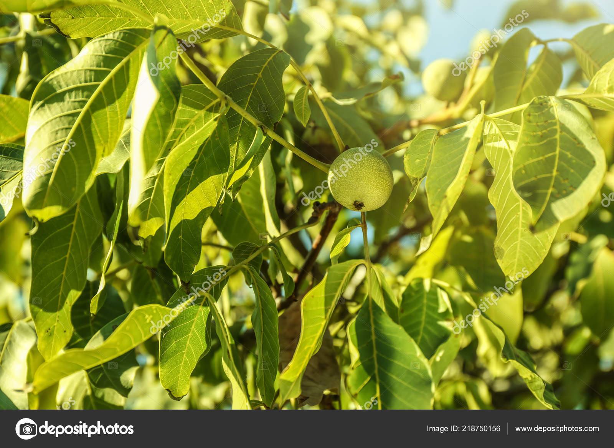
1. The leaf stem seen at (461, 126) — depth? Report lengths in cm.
~36.8 centimetres
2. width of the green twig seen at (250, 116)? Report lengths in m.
~0.004 metres
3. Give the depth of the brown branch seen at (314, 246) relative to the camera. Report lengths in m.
~0.500 metres
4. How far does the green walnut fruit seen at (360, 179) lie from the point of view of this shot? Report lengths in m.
~0.383 metres
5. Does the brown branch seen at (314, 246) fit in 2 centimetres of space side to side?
Yes
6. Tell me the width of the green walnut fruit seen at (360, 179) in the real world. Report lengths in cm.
~4.2 centimetres
